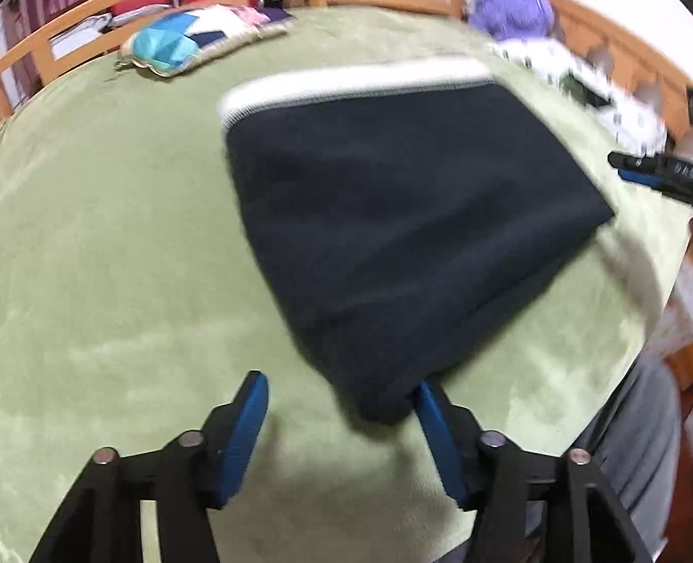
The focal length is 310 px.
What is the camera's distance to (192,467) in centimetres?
6.5

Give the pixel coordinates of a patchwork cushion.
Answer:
(178,41)

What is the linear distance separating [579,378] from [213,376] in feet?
0.91

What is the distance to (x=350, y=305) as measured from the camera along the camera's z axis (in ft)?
0.53

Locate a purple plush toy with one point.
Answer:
[508,6]

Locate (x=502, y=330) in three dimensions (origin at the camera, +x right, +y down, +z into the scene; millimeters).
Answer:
(116, 35, 211)

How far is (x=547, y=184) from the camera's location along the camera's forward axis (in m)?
0.23

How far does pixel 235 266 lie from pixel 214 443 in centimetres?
16.1

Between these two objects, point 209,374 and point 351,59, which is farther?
point 351,59

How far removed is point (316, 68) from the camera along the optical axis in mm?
450

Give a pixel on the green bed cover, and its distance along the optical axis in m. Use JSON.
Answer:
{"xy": [91, 261], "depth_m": 0.211}

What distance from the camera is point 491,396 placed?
184mm

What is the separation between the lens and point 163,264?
21.5 cm

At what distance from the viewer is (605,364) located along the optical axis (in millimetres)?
208

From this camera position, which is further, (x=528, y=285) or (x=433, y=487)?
(x=528, y=285)

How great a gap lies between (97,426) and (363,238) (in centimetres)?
21.5

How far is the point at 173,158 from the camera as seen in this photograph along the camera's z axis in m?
0.30

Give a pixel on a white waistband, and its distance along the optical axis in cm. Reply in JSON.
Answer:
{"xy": [346, 84], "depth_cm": 25.4}

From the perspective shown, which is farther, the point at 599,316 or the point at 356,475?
the point at 599,316

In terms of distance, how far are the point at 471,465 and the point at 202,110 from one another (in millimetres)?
469

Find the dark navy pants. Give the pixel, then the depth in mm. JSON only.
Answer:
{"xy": [397, 229], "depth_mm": 187}

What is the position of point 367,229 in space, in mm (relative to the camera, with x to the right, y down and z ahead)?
(13, -31, 187)
